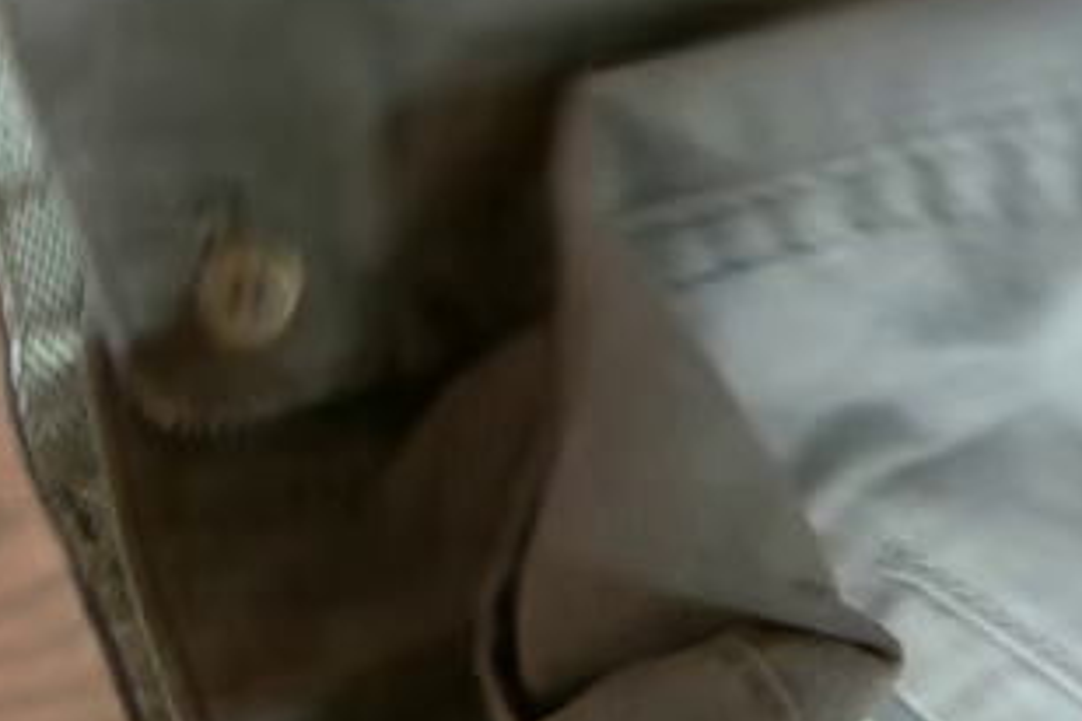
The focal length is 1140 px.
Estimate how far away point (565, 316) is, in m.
0.182
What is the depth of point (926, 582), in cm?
23.0
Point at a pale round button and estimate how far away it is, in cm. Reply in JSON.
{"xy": [253, 271], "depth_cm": 17.7}
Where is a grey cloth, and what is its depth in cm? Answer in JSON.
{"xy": [961, 222], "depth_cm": 19.0}
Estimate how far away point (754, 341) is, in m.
0.197
